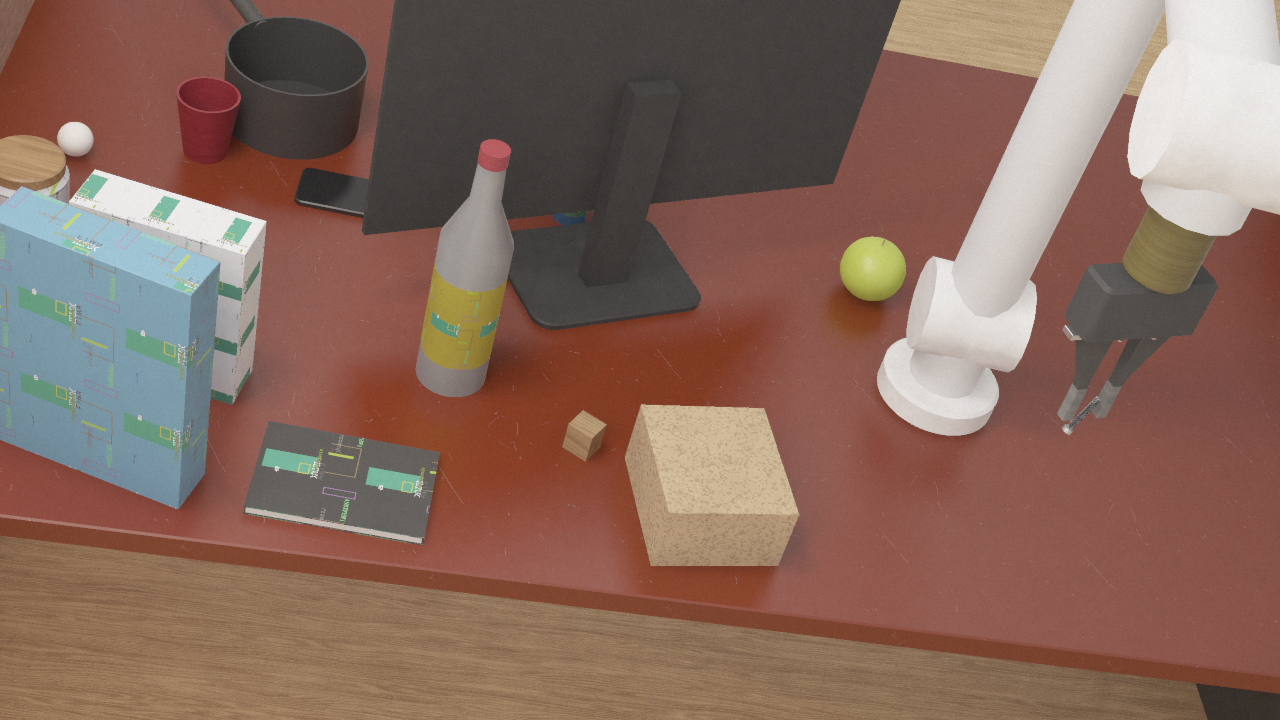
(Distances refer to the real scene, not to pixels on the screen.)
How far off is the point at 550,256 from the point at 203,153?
42.5 cm

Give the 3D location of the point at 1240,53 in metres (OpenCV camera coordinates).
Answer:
(0.444, -0.227, 1.255)

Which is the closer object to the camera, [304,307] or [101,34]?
[304,307]

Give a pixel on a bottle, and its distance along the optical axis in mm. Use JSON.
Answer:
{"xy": [468, 283], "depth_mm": 1707}

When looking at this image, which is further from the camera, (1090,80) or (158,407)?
(1090,80)

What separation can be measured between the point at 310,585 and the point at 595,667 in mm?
444

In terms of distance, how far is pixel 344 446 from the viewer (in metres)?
1.711

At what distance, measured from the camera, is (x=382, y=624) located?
8.259ft

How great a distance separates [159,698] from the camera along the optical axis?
234.1cm

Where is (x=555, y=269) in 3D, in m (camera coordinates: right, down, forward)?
(-0.099, -0.106, 1.994)

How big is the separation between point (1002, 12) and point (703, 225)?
8.287 feet

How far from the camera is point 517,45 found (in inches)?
67.87

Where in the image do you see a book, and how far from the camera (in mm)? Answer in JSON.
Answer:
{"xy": [343, 483], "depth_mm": 1674}

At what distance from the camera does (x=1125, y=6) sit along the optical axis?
158.5 cm

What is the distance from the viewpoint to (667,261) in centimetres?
205.2

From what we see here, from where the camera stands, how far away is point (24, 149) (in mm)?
1740

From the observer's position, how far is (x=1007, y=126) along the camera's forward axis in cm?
248.5

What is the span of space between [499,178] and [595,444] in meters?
0.310

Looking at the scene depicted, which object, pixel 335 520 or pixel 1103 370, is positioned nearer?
pixel 335 520
